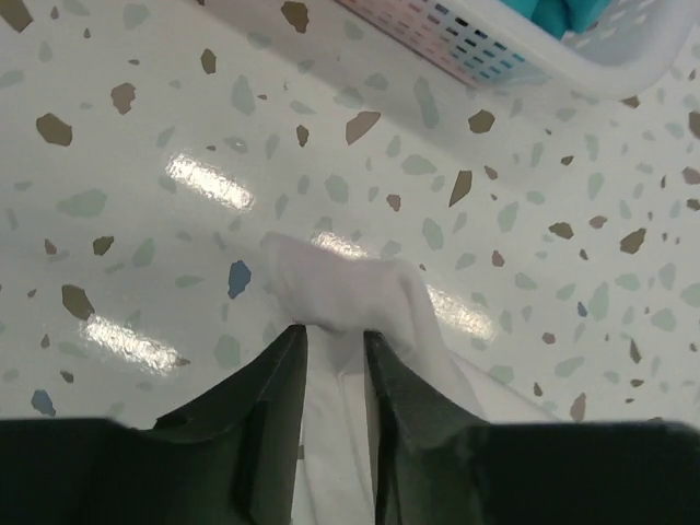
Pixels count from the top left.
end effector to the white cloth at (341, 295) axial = 6.9 centimetres
